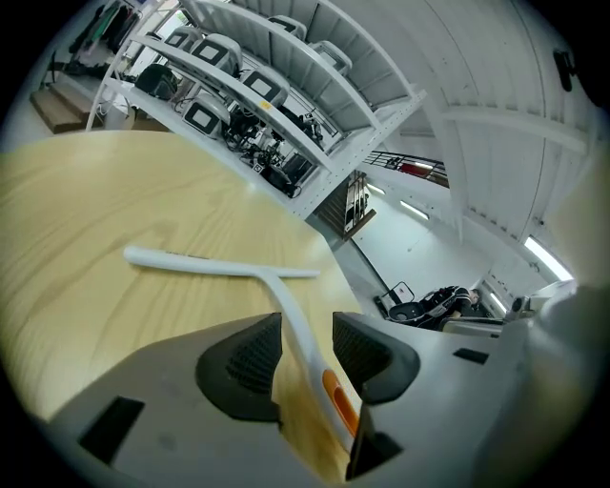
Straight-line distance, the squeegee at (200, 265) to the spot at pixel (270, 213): 0.241 meters.
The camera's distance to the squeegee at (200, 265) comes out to 0.096 meters.
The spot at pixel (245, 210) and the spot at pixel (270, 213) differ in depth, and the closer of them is the spot at pixel (245, 210).
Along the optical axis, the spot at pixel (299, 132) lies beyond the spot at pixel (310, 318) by 0.526 meters.
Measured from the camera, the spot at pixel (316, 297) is 0.205 meters away.
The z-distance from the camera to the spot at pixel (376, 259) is 4.381 meters.
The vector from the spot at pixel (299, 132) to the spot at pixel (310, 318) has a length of 0.899 meters.
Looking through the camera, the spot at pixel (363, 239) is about 5.108 meters away.
